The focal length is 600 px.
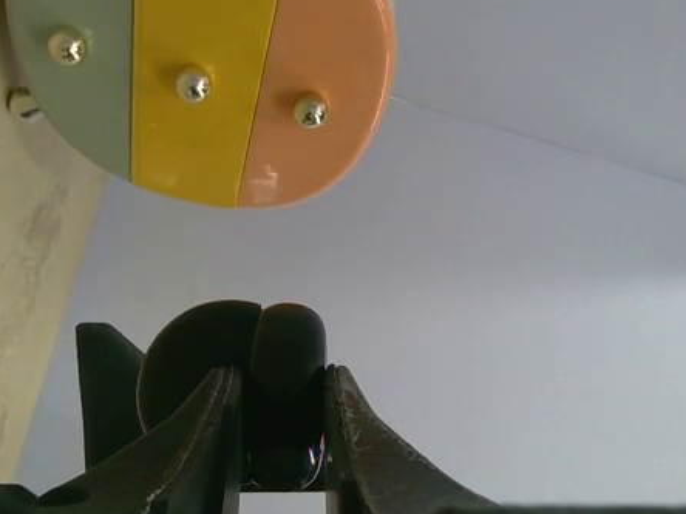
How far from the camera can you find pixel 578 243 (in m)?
0.873

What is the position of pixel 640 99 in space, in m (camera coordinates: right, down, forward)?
(0.351, -0.186, 0.728)

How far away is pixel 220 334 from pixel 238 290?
0.610m

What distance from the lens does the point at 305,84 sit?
1.222 ft

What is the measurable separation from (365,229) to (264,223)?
134 millimetres

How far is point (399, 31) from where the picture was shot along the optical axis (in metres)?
0.693

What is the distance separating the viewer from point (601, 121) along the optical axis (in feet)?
2.598

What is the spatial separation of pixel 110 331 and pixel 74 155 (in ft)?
1.393

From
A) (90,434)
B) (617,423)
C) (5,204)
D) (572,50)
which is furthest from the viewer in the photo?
(617,423)

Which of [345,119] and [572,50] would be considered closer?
[345,119]

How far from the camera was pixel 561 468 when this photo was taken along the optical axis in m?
0.820

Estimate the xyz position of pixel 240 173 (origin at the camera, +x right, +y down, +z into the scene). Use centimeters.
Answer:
(-7.3, -5.9, 42.7)

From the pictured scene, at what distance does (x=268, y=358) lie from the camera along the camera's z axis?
5.51 inches

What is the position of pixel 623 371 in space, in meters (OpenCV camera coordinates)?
(0.396, 0.162, 0.860)

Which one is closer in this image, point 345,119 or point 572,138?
point 345,119

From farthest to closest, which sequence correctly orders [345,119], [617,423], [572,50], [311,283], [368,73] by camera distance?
[617,423]
[311,283]
[572,50]
[345,119]
[368,73]

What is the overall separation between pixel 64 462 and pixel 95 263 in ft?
0.776

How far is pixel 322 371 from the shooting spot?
0.143 m

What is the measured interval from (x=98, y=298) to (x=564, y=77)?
61.1 centimetres

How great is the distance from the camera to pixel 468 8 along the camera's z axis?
0.629 meters

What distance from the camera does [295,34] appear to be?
350mm

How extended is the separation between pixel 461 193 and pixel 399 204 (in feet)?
0.303

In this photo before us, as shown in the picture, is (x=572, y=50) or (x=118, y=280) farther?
(x=118, y=280)
